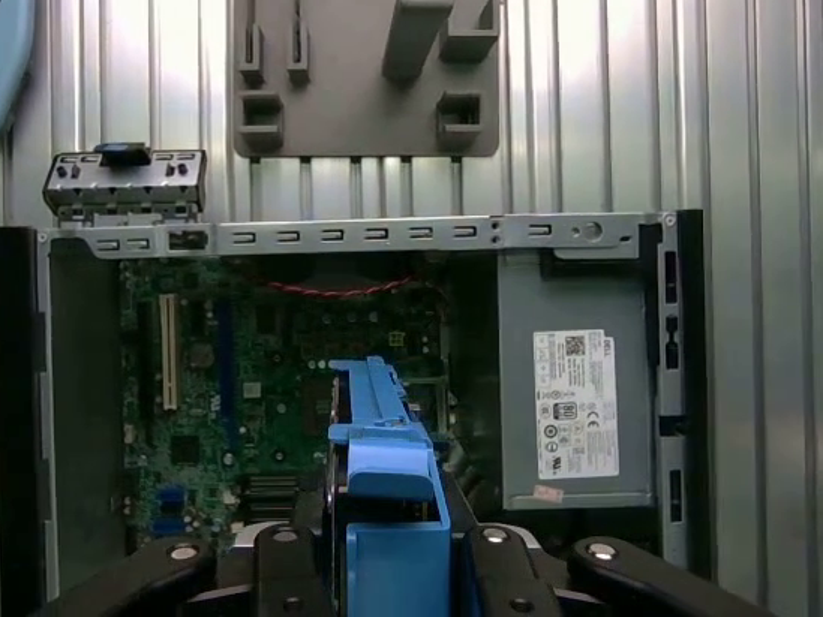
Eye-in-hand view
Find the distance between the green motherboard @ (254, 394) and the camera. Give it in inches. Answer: 17.7 inches.
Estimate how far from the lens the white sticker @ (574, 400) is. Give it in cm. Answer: 31.0 centimeters.
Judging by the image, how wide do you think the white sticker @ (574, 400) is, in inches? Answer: 1.7 inches.
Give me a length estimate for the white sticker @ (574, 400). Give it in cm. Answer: 7.7 centimeters.
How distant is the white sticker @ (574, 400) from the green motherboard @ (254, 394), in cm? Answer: 23.6 centimeters.
